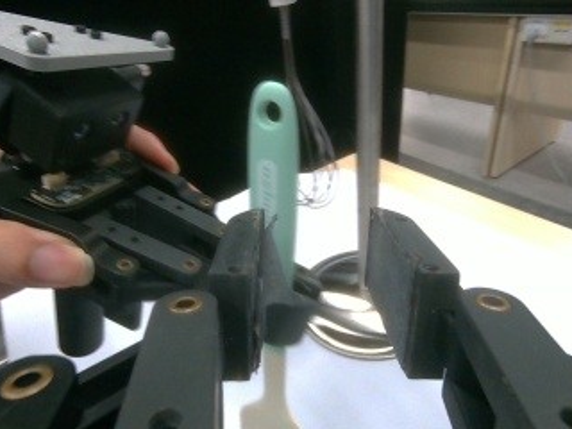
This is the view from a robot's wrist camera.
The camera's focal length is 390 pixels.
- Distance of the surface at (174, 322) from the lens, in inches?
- About 2.4in.
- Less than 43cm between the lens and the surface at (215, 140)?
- no
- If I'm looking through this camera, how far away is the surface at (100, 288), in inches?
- I'd estimate 5.7in.
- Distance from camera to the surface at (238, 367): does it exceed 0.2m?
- no
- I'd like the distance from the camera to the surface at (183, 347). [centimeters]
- The depth is 5.5cm.
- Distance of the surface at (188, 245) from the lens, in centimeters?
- Approximately 18.5cm.
